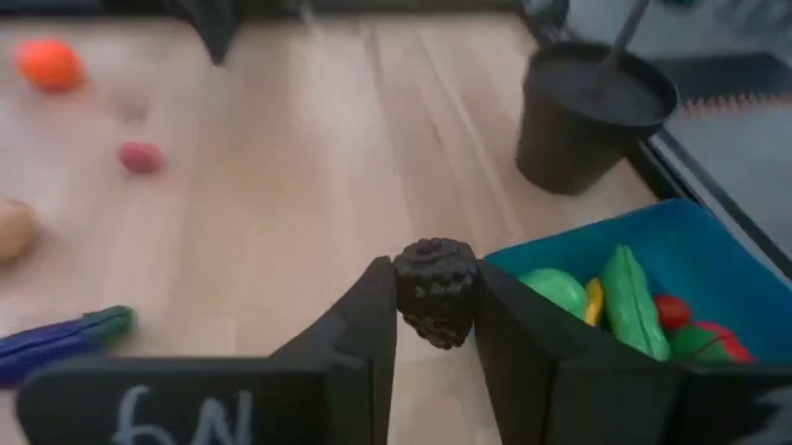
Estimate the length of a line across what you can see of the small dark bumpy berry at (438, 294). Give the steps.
True span: about 3.2 cm
Edges: (432, 237), (444, 349)
Span in pixels = sqrt((444 - 432)^2 + (349 - 237)^2) = 113 px
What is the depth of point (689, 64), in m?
2.311
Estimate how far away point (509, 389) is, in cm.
7.8
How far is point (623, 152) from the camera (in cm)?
32.7
